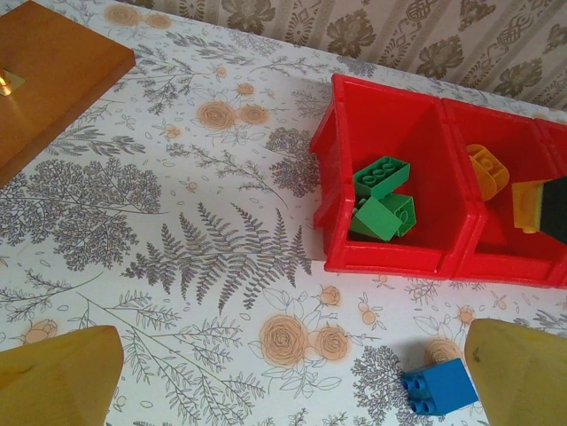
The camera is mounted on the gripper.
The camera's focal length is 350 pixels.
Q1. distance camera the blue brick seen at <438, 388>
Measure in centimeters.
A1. 26cm

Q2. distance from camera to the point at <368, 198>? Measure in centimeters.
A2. 34cm

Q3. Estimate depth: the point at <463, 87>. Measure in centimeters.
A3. 52cm

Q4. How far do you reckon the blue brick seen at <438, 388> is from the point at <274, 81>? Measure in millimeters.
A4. 360mm

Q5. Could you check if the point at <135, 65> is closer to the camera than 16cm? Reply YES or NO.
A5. NO

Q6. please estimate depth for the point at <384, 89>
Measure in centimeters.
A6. 34cm

